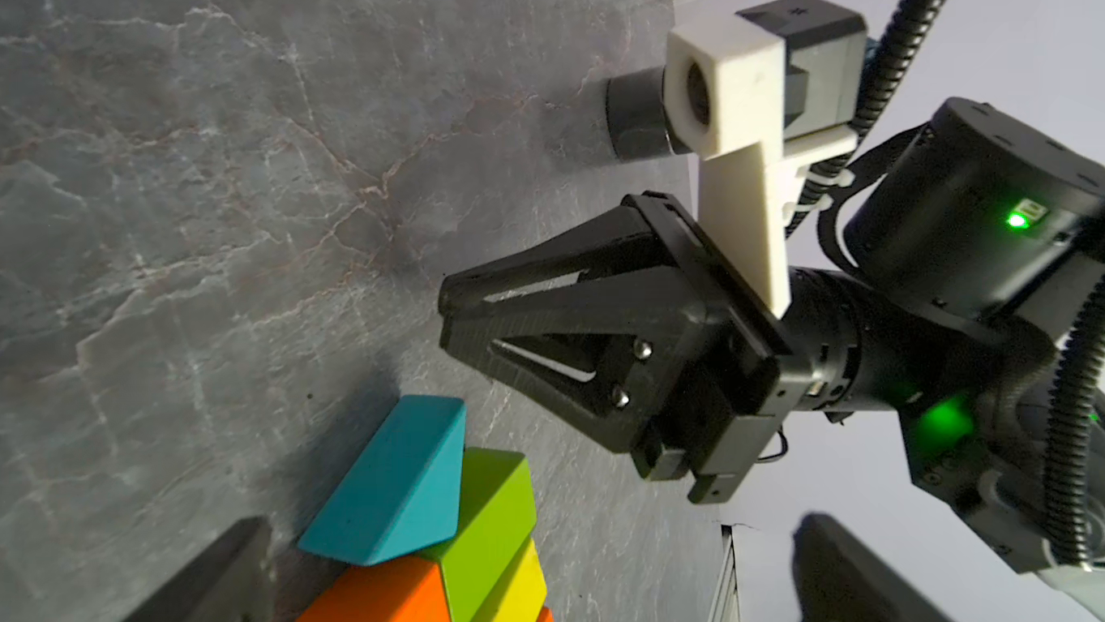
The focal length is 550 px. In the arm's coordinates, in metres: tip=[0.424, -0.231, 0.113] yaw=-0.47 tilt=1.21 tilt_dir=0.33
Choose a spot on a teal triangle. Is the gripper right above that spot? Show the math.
Teal triangle: at (393, 509)
Spot straight below the gripper: (199, 502)
Error right in the picture: about 0.044 m
Error up in the picture: about -0.006 m
Picture right, in the arm's axes = (cos(yaw), sin(yaw)) = (cos(-0.47), sin(-0.47)) = (0.892, -0.453)
Picture up, in the arm's axes = (-sin(yaw), cos(yaw)) = (0.453, 0.892)
Move = error right * picture right + error up * picture up = 0.044 * (0.892, -0.453) + (-0.006) * (0.453, 0.892) = (0.037, -0.025) m
New position = tip + move = (0.424, -0.231) + (0.037, -0.025) = (0.461, -0.256) m
Distance to move = sqrt(0.037^2 + (-0.025)^2) = 0.045 m
Lined up (within 0.02 m)? 0.045 >= 0.02, so no
